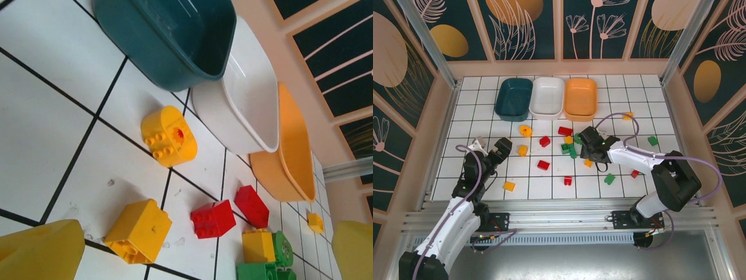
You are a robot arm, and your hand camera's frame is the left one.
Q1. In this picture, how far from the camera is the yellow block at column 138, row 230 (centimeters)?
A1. 19

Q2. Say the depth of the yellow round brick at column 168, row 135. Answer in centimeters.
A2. 25

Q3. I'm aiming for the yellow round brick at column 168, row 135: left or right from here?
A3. left

